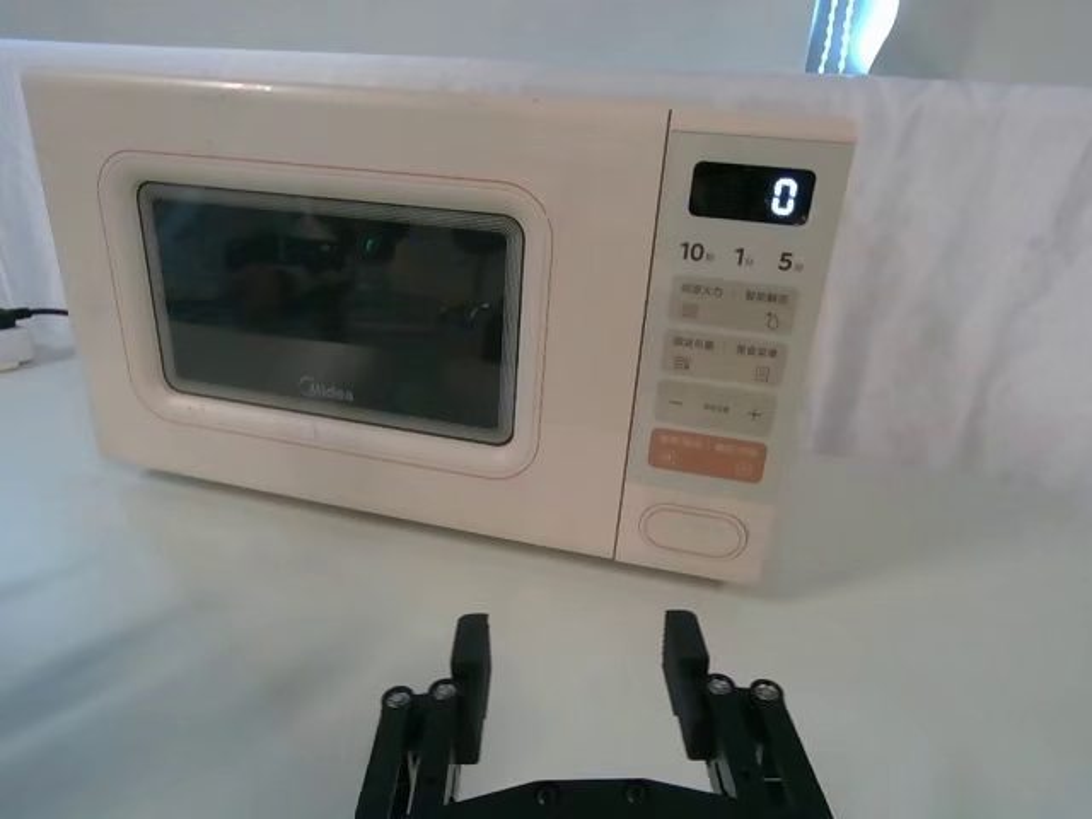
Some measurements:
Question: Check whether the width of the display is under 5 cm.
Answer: Yes

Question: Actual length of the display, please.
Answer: 5.1 cm

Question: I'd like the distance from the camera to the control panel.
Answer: 32.2 cm

